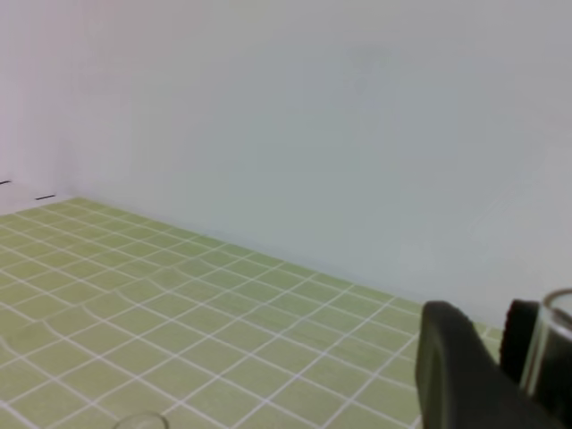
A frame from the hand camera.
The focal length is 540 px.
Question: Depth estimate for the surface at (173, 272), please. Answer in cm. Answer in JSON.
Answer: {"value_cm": 61.1}

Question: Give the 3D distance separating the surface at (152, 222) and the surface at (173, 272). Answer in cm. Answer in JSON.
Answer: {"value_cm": 18.5}

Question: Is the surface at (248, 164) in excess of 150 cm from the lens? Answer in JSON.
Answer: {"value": false}

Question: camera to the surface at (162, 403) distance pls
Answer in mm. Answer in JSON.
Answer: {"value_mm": 390}

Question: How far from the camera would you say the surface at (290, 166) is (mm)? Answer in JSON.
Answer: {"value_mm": 624}

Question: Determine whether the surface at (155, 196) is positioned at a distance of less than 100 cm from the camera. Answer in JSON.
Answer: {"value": true}

